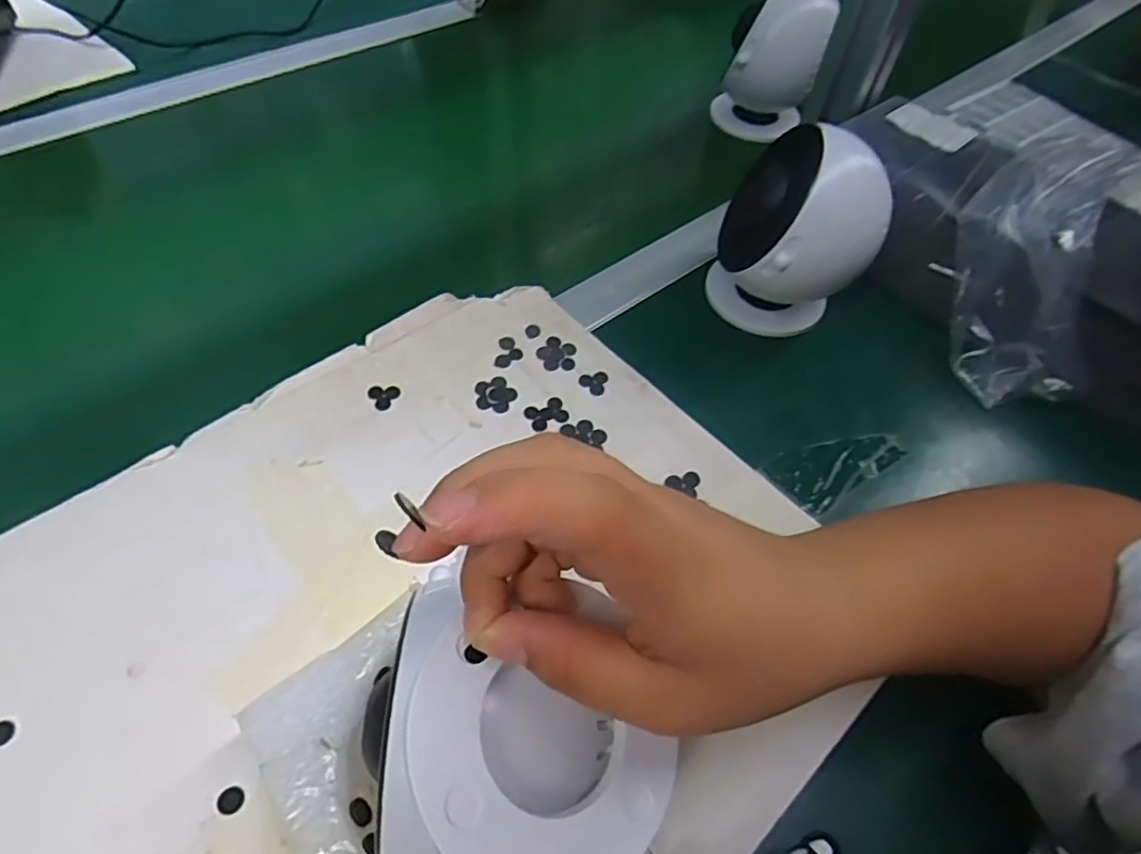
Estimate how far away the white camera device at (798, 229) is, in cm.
42.0
